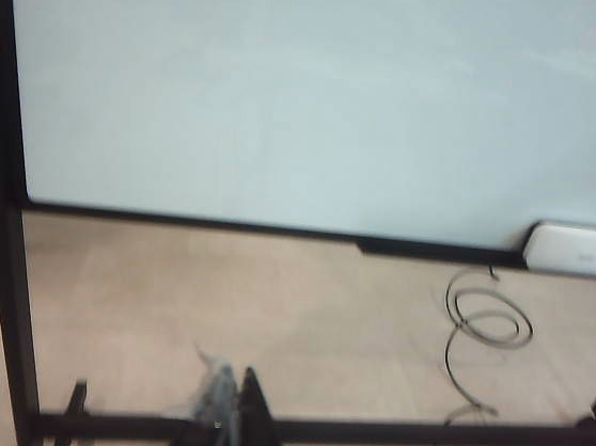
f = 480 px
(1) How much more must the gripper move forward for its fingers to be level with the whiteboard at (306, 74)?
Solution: Approx. 42.3 cm.
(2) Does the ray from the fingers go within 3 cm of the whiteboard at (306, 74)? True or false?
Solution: False.
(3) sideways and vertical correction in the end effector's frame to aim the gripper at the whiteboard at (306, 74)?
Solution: Right 2.9 cm; down 5.5 cm.
